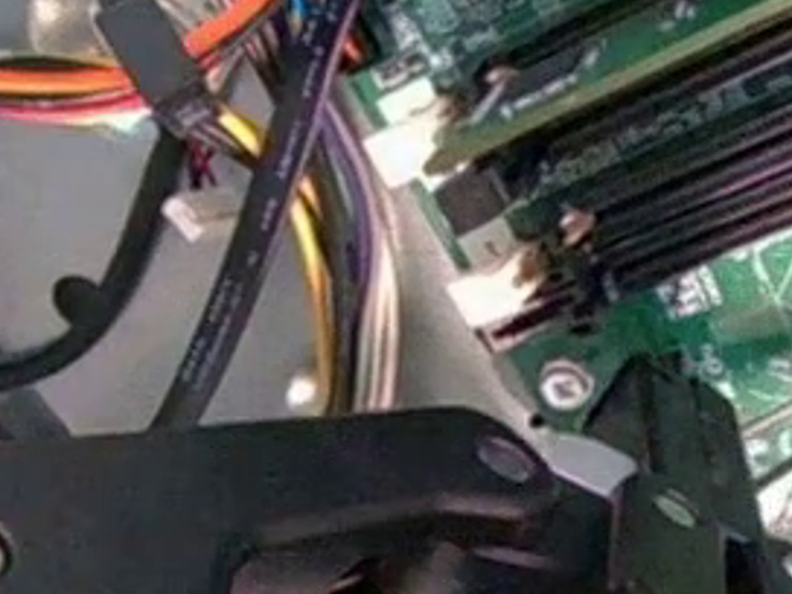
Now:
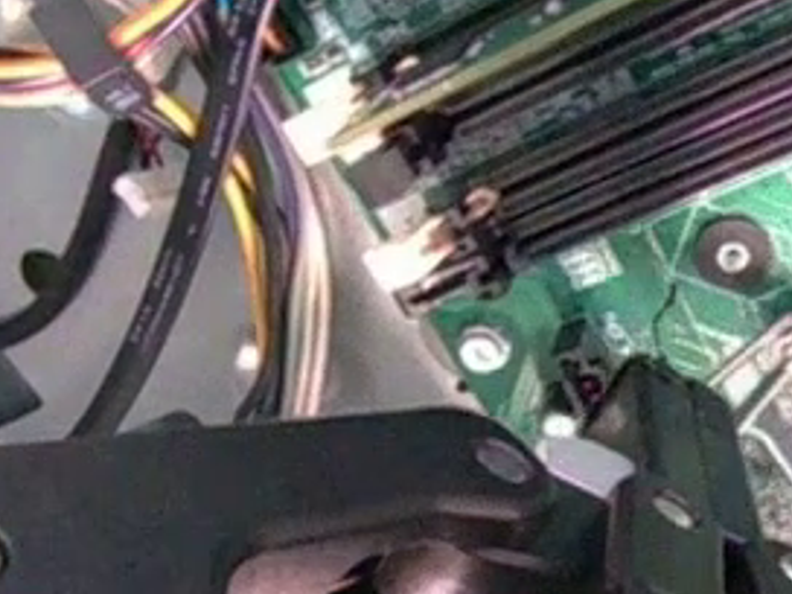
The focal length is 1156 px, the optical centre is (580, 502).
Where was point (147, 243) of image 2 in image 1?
[201, 271]
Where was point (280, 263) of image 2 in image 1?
[348, 293]
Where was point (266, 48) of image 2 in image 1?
[344, 57]
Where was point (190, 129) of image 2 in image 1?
[255, 147]
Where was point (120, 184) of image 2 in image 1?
[169, 205]
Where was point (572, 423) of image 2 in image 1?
hidden
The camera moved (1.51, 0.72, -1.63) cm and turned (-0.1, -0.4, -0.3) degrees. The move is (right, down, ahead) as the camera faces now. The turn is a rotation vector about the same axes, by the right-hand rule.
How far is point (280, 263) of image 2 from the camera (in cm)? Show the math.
Same point in image 1: (348, 293)
Lens distortion: small
Without the rotation = (348, 293) rotated by (0.1, 0.4, 0.3) degrees = (357, 290)
Parallax in x = 357 - 280 = 77 px
Pixels from centre = 357 - 580 = -223 px
Depth = (focal length * move right - pixels from centre * move ahead) / parallax = (1156 * 1.51 - (-223) * (-1.63)) / 77 = (1745.56 - 363.49) / 77 = 1382.07 / 77 = 17.9 cm
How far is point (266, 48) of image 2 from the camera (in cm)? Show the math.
Same point in image 1: (344, 57)
Lens distortion: small
Without the rotation = (344, 57) rotated by (0.1, 0.4, 0.3) degrees = (355, 54)
Parallax in x = 355 - 266 = 89 px
Pixels from centre = 355 - 580 = -225 px
Depth = (focal length * move right - pixels from centre * move ahead) / parallax = (1156 * 1.51 - (-225) * (-1.63)) / 89 = (1745.56 - 366.75) / 89 = 1378.81 / 89 = 15.5 cm
